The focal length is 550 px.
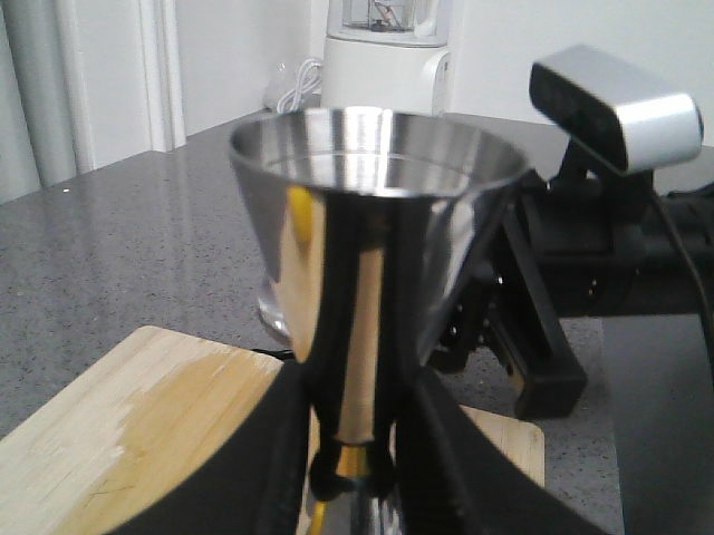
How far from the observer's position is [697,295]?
0.769 ft

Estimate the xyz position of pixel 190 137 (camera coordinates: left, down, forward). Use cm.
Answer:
(27.0, -17.3, 88.9)

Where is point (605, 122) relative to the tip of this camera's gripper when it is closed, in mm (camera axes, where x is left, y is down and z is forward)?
(-86, -75, 74)

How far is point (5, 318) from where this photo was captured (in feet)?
1.369

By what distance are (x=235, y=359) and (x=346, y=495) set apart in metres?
0.272

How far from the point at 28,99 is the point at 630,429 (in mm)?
678

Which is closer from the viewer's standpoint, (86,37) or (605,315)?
(605,315)

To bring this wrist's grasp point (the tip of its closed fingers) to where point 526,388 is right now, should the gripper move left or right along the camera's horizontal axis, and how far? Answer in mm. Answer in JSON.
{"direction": "right", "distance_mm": 55}

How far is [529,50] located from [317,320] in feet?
3.807

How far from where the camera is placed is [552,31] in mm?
1091

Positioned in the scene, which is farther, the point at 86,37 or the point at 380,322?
the point at 86,37

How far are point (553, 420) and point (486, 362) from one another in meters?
0.064

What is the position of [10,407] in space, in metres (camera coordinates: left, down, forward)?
(0.210, 0.098, 0.335)

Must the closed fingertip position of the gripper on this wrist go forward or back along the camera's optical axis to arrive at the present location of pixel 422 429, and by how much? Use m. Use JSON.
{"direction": "back", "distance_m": 0.023}

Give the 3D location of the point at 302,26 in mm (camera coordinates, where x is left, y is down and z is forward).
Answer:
(119, -474, 1195)

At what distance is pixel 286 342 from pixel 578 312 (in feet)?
0.703

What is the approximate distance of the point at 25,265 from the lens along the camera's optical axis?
0.490 meters

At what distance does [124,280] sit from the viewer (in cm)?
48.0

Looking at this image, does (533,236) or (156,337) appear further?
(156,337)

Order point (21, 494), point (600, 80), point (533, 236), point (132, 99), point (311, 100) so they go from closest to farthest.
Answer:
1. point (600, 80)
2. point (533, 236)
3. point (21, 494)
4. point (132, 99)
5. point (311, 100)

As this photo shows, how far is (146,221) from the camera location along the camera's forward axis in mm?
592

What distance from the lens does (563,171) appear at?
240 millimetres

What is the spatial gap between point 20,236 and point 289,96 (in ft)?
1.993

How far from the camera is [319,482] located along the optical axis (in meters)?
0.106

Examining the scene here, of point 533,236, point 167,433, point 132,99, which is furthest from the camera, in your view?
point 132,99

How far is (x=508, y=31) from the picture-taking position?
1115 mm

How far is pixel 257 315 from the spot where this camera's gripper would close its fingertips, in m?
0.337
